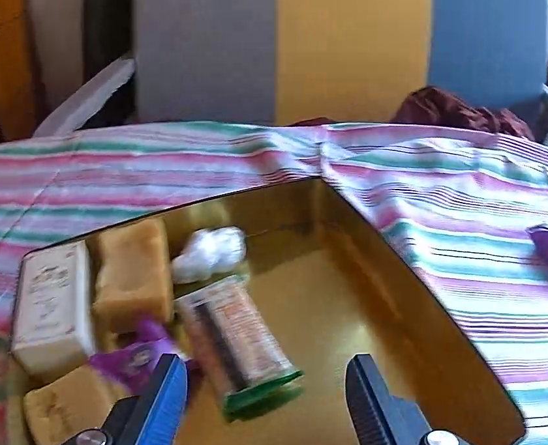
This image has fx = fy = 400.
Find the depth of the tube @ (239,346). 25.1 cm
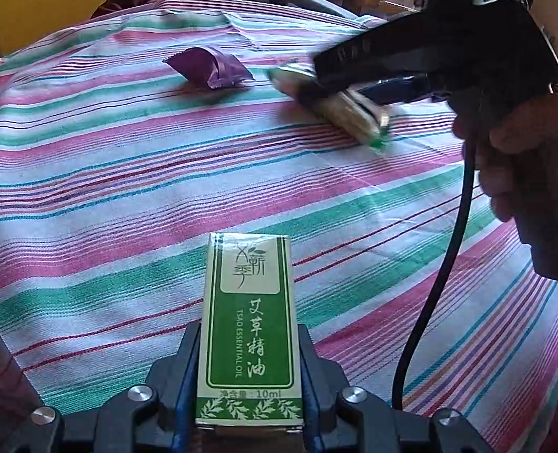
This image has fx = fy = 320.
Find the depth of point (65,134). 17.9 cm
